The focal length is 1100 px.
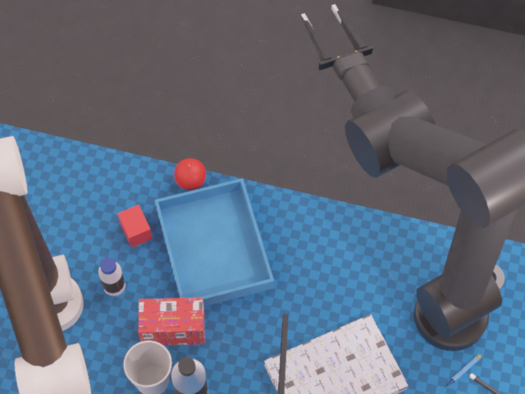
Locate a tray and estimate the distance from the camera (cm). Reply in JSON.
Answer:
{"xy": [214, 243], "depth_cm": 218.0}

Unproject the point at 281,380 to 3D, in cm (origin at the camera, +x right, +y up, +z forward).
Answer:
(2.7, -25.7, 154.7)

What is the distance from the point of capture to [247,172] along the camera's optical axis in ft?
10.369

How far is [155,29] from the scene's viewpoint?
3375 millimetres

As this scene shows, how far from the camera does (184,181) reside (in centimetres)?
219.1

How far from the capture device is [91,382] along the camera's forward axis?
2.057 meters

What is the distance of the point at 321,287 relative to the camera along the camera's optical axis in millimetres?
2143

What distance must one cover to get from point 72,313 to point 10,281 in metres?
0.540

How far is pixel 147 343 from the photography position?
1.988m

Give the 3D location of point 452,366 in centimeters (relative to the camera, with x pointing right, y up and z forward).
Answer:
(35.7, -31.8, 207.5)

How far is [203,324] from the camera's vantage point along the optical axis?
207.9cm

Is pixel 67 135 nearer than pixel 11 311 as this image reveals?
No

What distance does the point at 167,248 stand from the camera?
7.007ft

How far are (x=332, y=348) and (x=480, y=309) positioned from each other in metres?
0.283

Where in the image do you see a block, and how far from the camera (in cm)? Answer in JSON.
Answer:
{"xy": [134, 226], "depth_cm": 214.7}

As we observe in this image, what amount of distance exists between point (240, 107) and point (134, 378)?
54.15 inches

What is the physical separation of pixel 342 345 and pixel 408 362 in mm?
131

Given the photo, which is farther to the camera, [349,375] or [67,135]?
[67,135]

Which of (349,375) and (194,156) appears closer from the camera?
(349,375)
